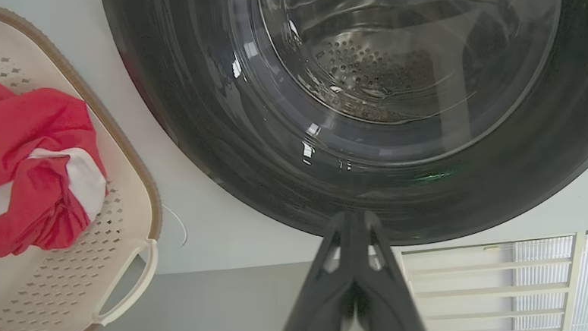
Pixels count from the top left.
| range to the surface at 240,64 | 16.9in |
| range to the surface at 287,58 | 16.6in |
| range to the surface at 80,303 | 18.4in |
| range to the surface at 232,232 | 20.5in |
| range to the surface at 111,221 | 21.2in |
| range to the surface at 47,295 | 19.0in |
